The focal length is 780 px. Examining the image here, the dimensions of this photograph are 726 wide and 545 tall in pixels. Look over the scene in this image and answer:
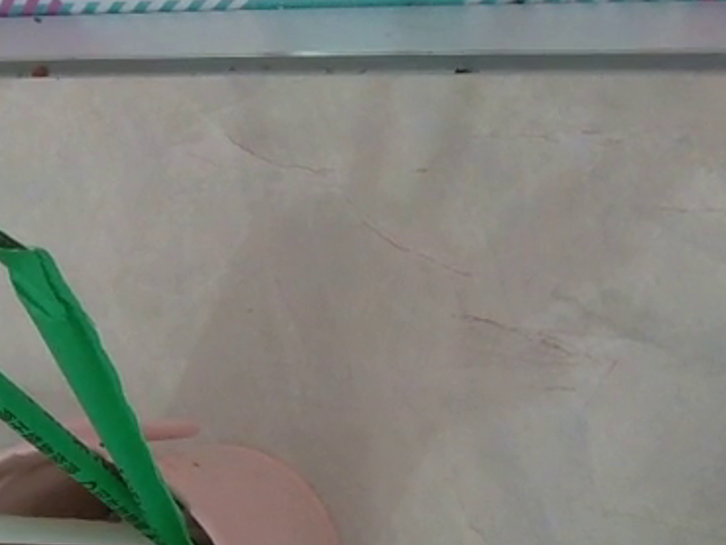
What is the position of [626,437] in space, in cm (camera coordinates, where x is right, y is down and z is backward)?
(8.8, 5.6, -26.2)

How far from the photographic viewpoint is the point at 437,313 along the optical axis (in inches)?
11.02

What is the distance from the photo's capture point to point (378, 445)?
0.893ft

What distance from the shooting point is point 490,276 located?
0.280m

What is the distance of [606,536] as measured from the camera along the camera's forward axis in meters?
0.256

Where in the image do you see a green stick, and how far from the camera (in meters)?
(77, 355), 0.119 meters

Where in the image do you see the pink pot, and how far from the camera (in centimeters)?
[268, 526], 19.4 centimeters

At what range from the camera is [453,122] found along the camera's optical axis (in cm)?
29.6

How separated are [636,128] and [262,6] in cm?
16.1

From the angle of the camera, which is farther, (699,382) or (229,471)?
(699,382)

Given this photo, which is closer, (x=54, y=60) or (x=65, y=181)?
(x=65, y=181)

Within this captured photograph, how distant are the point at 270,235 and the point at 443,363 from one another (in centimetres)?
8.1

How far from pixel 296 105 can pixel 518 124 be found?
3.34 inches

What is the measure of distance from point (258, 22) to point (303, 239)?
0.334ft

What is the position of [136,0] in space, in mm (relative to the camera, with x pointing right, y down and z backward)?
(-98, -117, -337)

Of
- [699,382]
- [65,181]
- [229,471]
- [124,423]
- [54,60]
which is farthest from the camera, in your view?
[54,60]

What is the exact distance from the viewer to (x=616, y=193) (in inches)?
11.08

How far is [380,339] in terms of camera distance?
0.281m

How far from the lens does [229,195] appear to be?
0.989 feet
